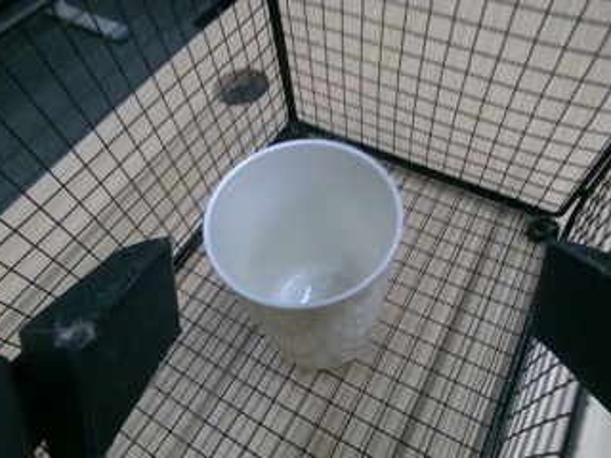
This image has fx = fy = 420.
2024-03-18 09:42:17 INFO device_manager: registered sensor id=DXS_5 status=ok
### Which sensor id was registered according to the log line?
DXS_5

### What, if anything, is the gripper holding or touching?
The gripper's jaws are open and do not appear to be holding anything.

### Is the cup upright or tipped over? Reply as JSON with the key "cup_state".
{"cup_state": "upright"}

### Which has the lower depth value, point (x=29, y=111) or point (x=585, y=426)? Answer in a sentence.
Of point (x=29, y=111) and point (x=585, y=426), nearest the camera position is point (x=585, y=426).

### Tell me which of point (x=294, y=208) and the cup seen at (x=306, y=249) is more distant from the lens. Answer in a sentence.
Comparing the cup seen at (x=306, y=249) and point (x=294, y=208), the more distant object is the cup seen at (x=306, y=249).

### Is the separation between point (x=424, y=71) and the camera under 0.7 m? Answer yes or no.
Yes.

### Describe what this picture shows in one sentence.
A plain white cup stands inside a black wire mesh basket on a light wood-grain surface, with dark gripper jaws at the left and right edges.

